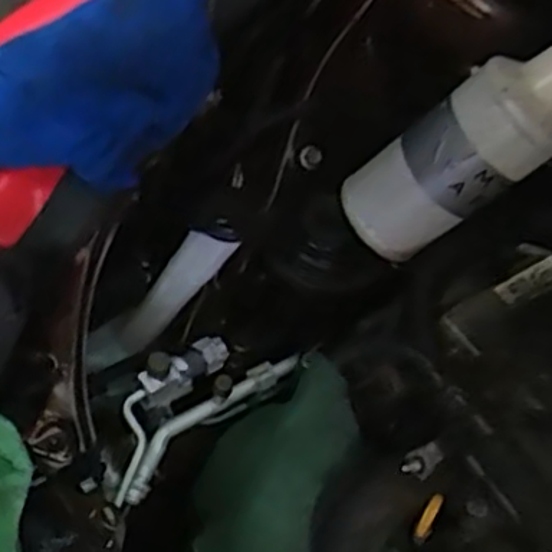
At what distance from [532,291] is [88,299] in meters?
0.343

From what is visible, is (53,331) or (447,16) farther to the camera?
(447,16)

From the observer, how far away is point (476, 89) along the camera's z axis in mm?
638

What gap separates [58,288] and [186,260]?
0.115 metres

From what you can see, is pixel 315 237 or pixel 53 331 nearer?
pixel 53 331

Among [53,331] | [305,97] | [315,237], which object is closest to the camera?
[53,331]

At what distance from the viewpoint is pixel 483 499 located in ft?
2.147

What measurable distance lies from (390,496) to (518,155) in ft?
0.831

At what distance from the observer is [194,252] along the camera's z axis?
68.1 centimetres

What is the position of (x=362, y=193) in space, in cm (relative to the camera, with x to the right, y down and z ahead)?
(6.6, -6.3, 69.5)

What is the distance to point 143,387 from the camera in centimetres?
70.3

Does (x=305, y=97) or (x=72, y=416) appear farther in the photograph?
(x=305, y=97)

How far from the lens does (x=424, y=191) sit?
0.673 metres

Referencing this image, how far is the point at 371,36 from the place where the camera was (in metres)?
0.776

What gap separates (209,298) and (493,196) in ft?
0.895

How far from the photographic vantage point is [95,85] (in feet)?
2.074

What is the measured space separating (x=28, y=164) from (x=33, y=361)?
142 millimetres

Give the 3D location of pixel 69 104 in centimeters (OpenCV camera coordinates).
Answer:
(-14.8, -12.2, 62.9)

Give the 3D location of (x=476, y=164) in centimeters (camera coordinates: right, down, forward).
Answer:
(13.8, -7.6, 63.7)

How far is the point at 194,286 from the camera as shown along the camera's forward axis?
71.7cm

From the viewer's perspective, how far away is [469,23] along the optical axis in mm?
753

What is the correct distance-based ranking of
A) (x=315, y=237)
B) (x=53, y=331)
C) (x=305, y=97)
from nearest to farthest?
(x=53, y=331), (x=315, y=237), (x=305, y=97)

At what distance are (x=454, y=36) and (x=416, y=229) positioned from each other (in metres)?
0.176
